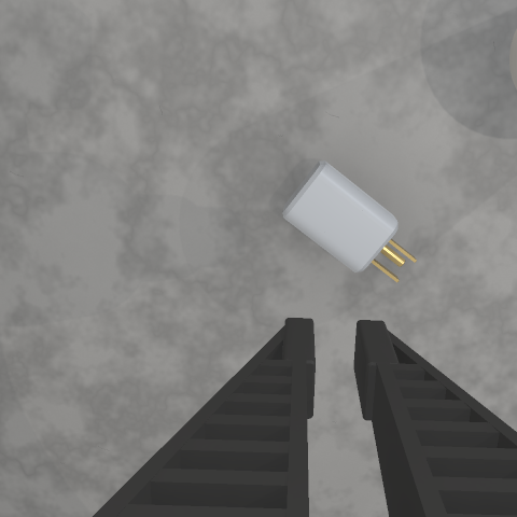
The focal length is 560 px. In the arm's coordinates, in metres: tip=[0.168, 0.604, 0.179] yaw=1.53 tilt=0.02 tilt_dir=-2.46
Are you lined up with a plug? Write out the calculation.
Plug: pixel (344, 220)
Spot straight below the gripper: (324, 236)
Error right in the picture: about 0.009 m
Error up in the picture: about 0.008 m
Picture right, in the arm's axes = (cos(yaw), sin(yaw)) = (cos(1.53), sin(1.53)) = (0.041, 0.999)
Picture up, in the arm's axes = (-sin(yaw), cos(yaw)) = (-0.999, 0.041)
Move = error right * picture right + error up * picture up = 0.009 * (0.041, 0.999) + 0.008 * (-0.999, 0.041) = (-0.008, 0.009) m
Goal = tip + move = (0.168, 0.604) + (-0.008, 0.009) = (0.160, 0.613) m
Length of the move = sqrt((-0.008)^2 + 0.009^2) = 0.012 m
Lined up (within 0.02 m)? 0.012 < 0.02, so yes
